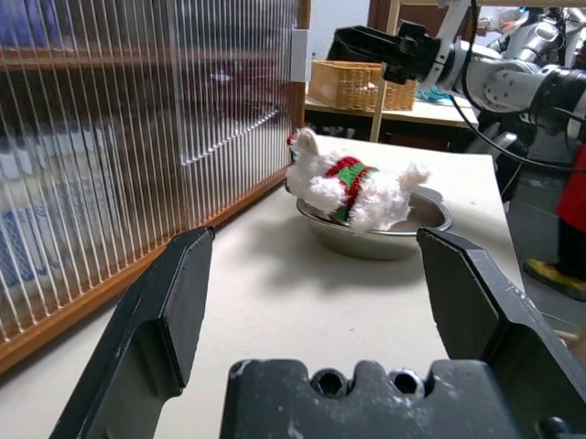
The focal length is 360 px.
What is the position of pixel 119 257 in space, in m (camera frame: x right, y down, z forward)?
(-0.125, 0.025, 0.260)

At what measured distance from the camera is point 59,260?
21.9 cm

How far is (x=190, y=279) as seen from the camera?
3.34 inches

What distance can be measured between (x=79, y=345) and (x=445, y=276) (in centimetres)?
20.9

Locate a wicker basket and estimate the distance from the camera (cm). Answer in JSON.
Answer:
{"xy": [352, 84], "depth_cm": 112.7}

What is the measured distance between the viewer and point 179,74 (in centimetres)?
27.4

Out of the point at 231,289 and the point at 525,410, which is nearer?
the point at 525,410

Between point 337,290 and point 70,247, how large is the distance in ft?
0.61

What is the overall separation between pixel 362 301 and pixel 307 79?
29.8 cm

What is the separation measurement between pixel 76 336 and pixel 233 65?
25.5cm

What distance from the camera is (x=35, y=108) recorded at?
0.618 ft

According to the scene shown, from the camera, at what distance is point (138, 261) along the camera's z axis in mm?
276

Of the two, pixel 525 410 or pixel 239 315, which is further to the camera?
pixel 239 315

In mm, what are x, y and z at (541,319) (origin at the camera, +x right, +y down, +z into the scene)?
(47, 18, 67)

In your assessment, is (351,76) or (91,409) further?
(351,76)

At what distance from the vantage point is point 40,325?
0.700 feet

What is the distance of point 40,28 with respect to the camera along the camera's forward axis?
18.3 centimetres

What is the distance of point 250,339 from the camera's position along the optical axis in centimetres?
23.0
